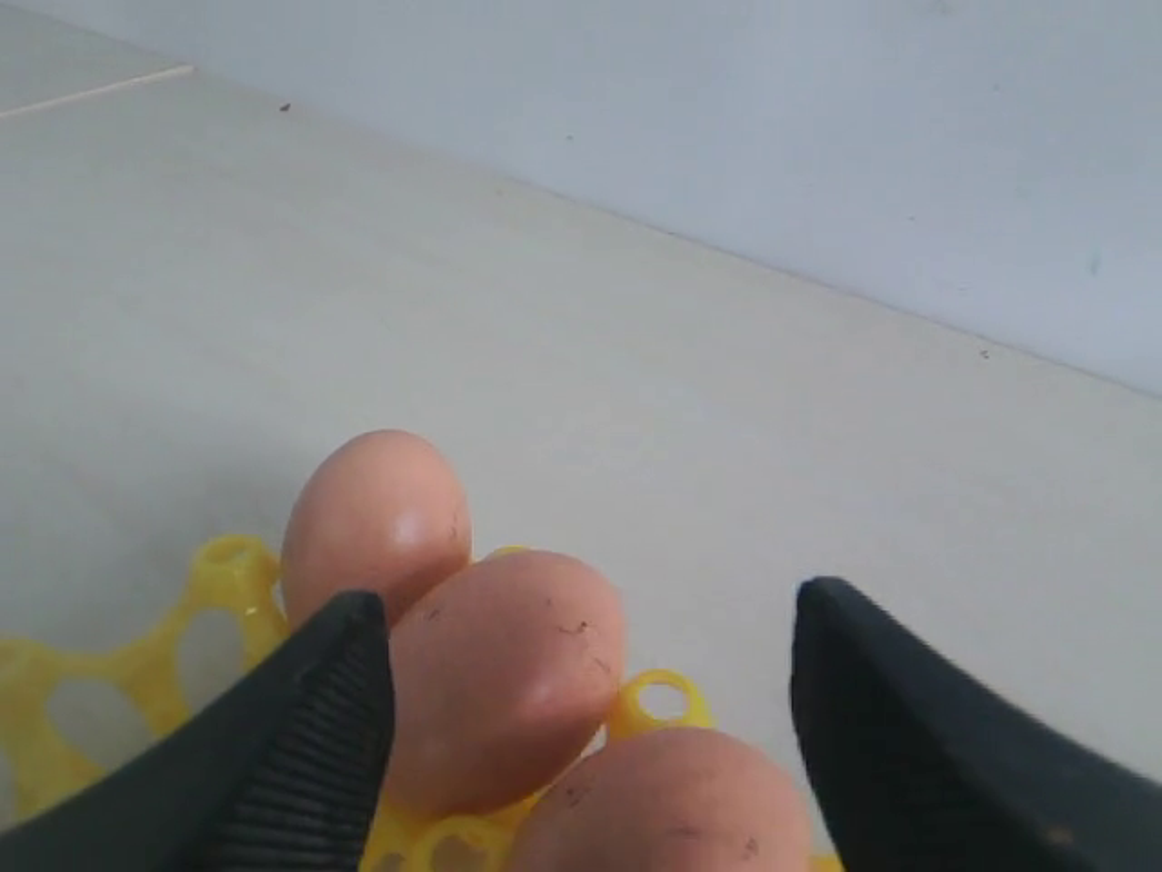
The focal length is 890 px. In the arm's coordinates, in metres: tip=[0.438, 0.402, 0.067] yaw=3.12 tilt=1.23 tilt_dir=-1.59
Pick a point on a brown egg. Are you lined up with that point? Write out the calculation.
Brown egg: at (511, 654)
Going straight down, the gripper lands at: (581, 791)
Offset right in the image ≈ -0.013 m
Offset up in the image ≈ 0.024 m
Image right, in the arm's axes = (cos(yaw), sin(yaw)) = (cos(3.12), sin(3.12)) = (-1.000, 0.022)
Image up, in the arm's axes = (-sin(yaw), cos(yaw)) = (-0.022, -1.000)
Move = offset right × image right + offset up × image up = -0.013 × (-1.000, 0.022) + 0.024 × (-0.022, -1.000) = (0.012, -0.024) m
Goal = tip + move = (0.438, 0.402) + (0.012, -0.024) = (0.450, 0.378) m
Distance to move = √(0.012² + (-0.024)²) = 0.027 m
Lined up (within 0.02 m)? 0.027 ≥ 0.02, so no
